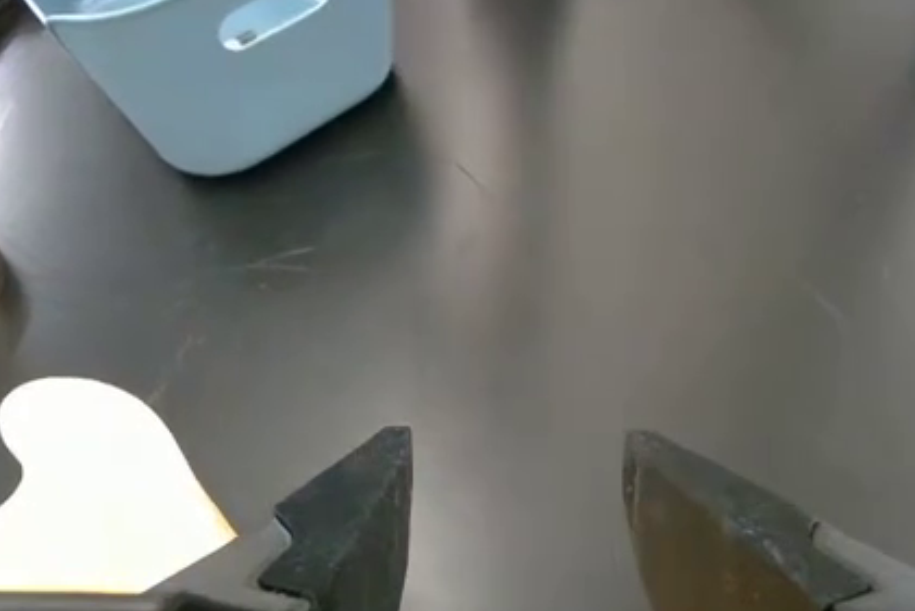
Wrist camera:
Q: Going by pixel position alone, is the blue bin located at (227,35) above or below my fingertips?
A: above
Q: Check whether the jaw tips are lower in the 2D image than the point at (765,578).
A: no
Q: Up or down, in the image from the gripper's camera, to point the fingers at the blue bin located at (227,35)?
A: up
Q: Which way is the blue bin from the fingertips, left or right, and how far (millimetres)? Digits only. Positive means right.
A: -128
